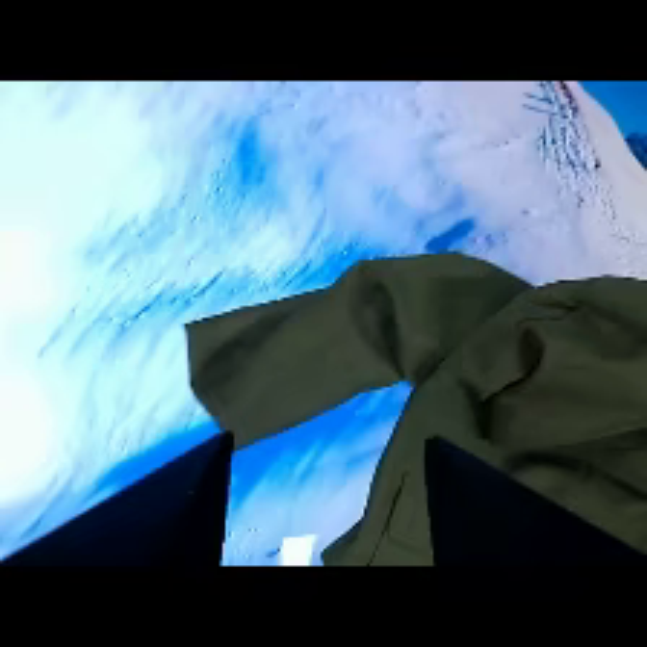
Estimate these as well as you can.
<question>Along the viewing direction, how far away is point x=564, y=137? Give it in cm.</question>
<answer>57.4</answer>
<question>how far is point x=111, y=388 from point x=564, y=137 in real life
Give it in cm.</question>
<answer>41.3</answer>
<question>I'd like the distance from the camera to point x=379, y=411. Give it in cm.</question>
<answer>50.7</answer>
